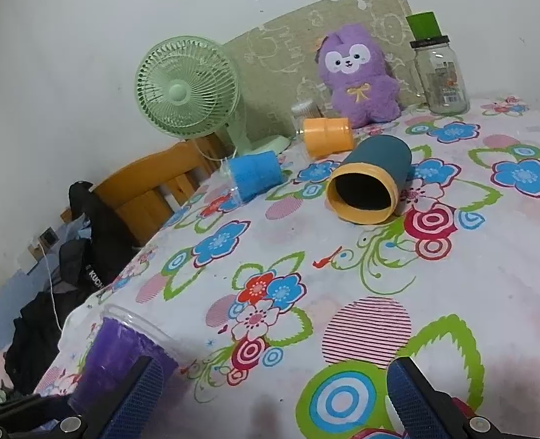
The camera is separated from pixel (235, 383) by 184 millimetres.
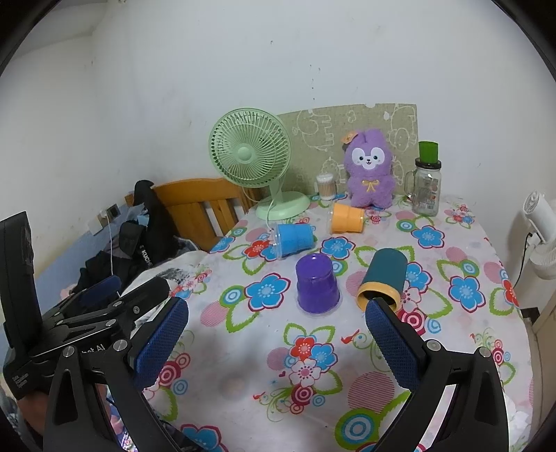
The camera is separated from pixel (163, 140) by 815 millimetres.
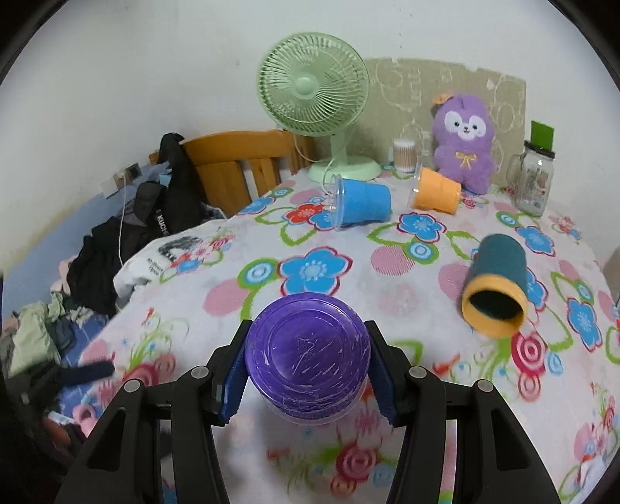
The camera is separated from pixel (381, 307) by 223 millimetres.
